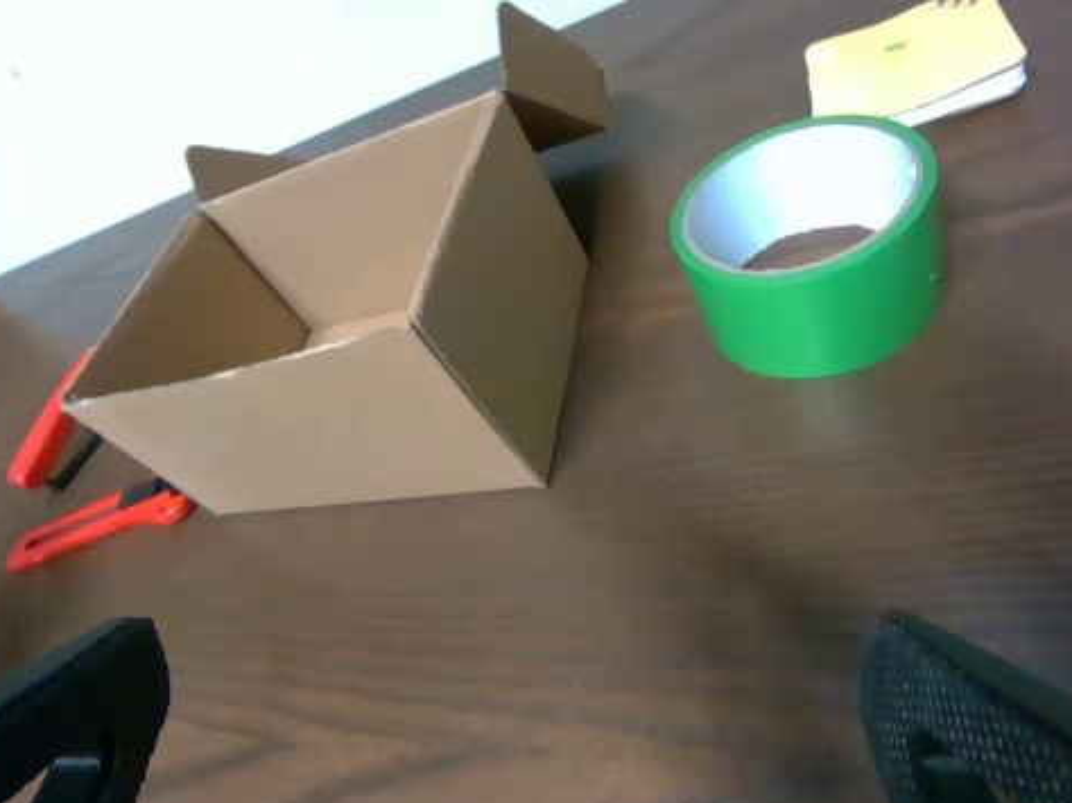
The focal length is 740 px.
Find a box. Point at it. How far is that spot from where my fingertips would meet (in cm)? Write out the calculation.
Where the fingertips would meet: pixel (505, 673), depth ≈ 9.5 cm
Box: pixel (329, 365), depth ≈ 24.8 cm
Ahead = object depth − fingertip depth = 24.8 − 9.5 = 15.3 cm
Right of the fingertips ≈ -6.0 cm
Down from the fingertips ≈ -4.8 cm
Distance = √(ahead² + right² + down²) = √(15.3² + (-6.0)² + (-4.8)²) = 17.1 cm
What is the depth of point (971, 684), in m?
0.073
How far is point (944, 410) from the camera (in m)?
0.236
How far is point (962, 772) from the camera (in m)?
0.080
